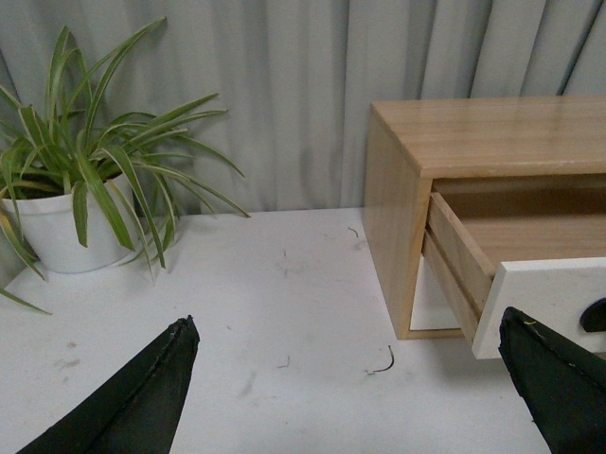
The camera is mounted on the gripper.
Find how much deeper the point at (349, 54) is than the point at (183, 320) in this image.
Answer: 0.450 metres
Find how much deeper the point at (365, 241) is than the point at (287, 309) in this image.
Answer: 0.128 metres
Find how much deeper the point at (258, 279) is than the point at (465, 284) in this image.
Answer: 0.253 metres
